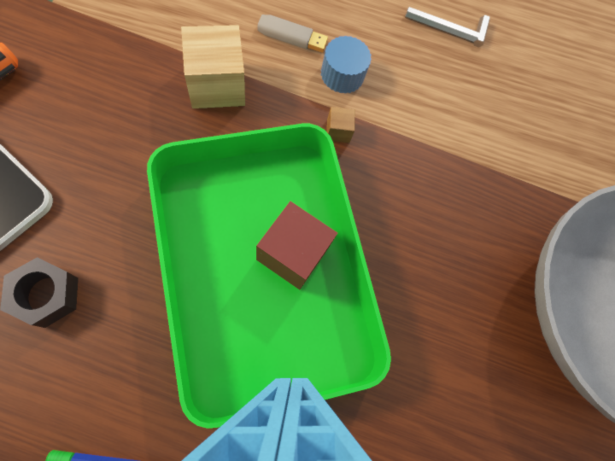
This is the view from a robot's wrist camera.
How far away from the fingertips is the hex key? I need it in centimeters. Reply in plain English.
I'd put it at 31.5 cm.

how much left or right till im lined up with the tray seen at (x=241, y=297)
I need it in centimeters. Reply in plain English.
Looks like 3.9 cm left.

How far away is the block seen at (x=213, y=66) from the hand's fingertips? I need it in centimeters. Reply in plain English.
21.2 cm, roughly.

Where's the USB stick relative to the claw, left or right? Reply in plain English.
Easy: left.

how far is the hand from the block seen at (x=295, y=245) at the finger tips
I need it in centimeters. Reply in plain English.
Looks like 11.8 cm.

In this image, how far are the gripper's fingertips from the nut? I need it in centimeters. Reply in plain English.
Estimated at 19.2 cm.

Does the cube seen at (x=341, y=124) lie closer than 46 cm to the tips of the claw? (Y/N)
Y.

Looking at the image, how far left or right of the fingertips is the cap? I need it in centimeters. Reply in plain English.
About 2.5 cm right.

